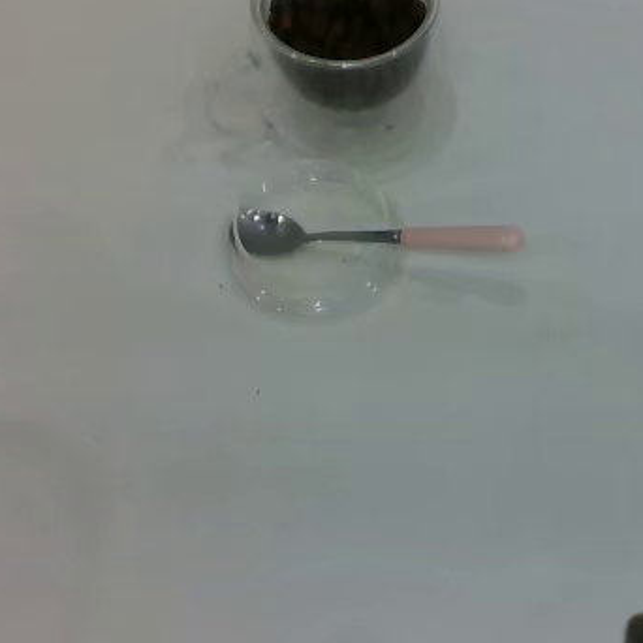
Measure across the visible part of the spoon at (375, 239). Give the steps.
Physical span ≈ 13.9 cm
Edge pixels: (232, 230), (519, 249)
Span in the image = √((519 − 232)² + (249 − 230)²) = 288 px
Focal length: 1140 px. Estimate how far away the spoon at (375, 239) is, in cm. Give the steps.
Distance = focal length × physical span / span in the image = 1140 × 13.9 / 288 = 55.0 cm
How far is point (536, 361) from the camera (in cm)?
53.0
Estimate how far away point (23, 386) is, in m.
0.520
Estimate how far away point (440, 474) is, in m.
0.501
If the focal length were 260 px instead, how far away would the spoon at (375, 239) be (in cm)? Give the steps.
Distance = focal length × physical span / span in the image = 260 × 13.9 / 288 = 12.5 cm
